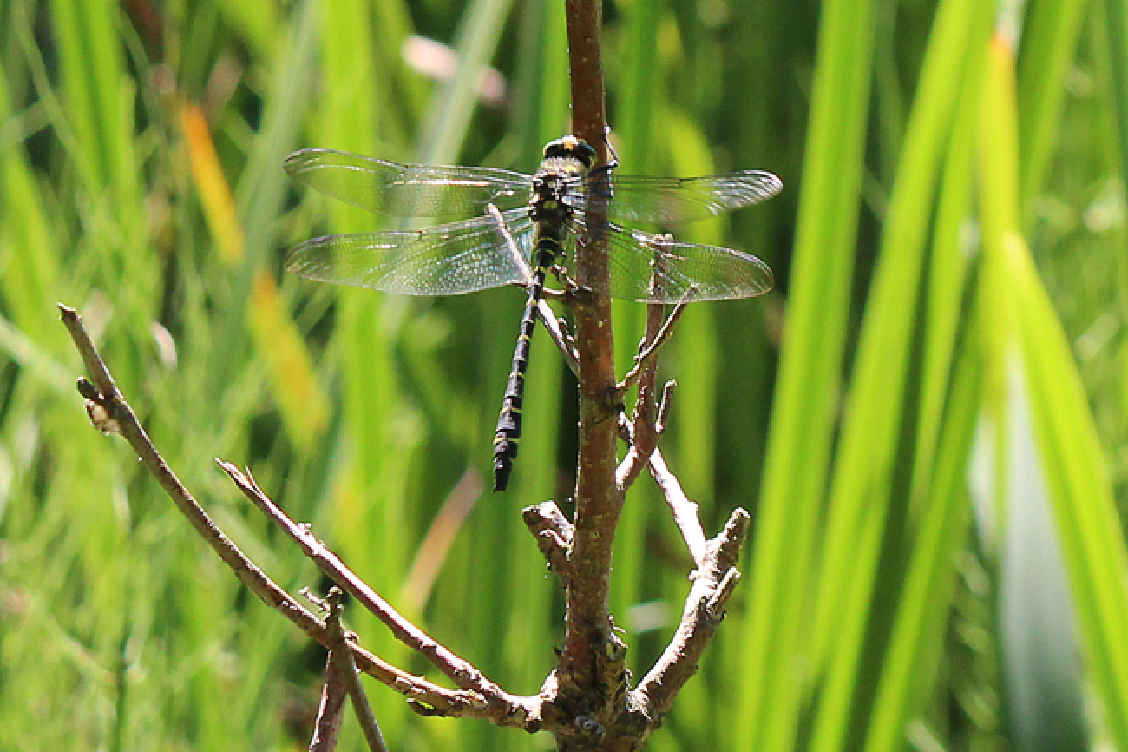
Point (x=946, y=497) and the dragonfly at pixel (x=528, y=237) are 0.14 meters apart.
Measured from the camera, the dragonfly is 0.44 meters away.
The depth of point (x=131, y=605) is 0.43 meters.
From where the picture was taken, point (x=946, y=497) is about 0.45 meters away.
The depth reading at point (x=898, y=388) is 0.46 meters.
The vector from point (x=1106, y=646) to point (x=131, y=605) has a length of 0.27 meters.
